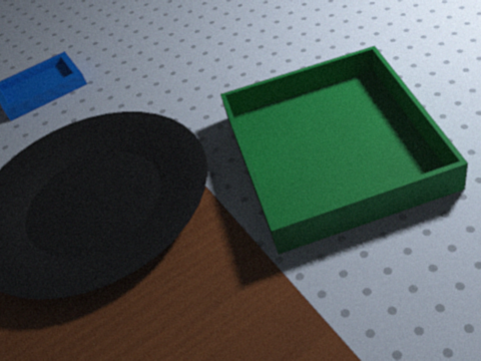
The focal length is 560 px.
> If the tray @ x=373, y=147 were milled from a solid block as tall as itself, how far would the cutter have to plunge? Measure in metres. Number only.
0.025
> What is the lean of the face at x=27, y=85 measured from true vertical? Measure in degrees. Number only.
89
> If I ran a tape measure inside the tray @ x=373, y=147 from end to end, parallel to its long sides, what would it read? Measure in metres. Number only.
0.164
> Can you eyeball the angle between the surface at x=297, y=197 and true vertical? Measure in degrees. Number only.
90
